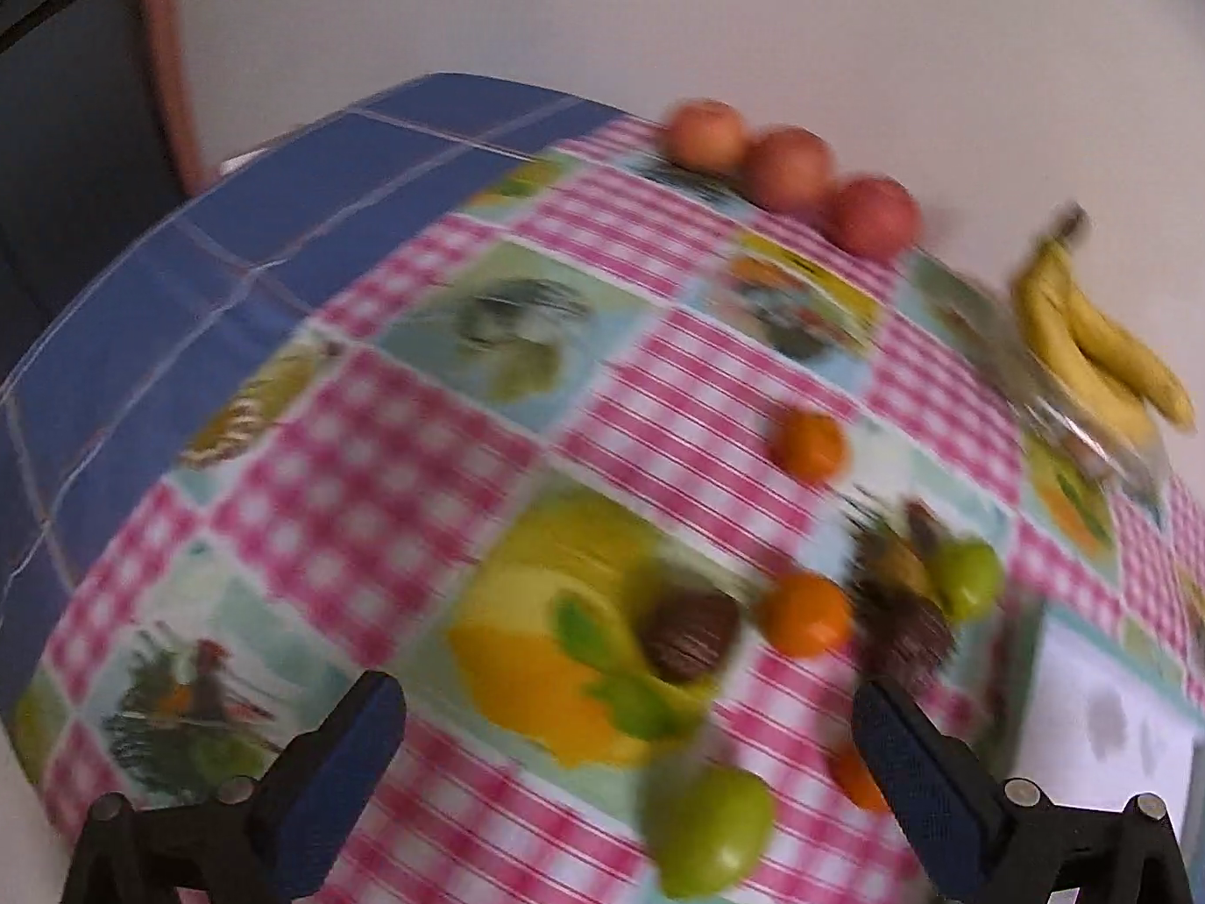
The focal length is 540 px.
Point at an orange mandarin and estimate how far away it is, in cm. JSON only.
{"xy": [805, 615], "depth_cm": 19.5}
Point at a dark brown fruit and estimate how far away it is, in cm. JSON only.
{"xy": [690, 633], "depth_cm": 18.7}
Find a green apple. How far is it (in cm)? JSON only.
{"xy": [709, 832], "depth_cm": 15.0}
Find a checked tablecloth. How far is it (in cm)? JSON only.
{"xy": [405, 462], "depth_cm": 22.7}
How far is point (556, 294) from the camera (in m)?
0.285
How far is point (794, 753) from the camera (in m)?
0.196
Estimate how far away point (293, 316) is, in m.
0.256
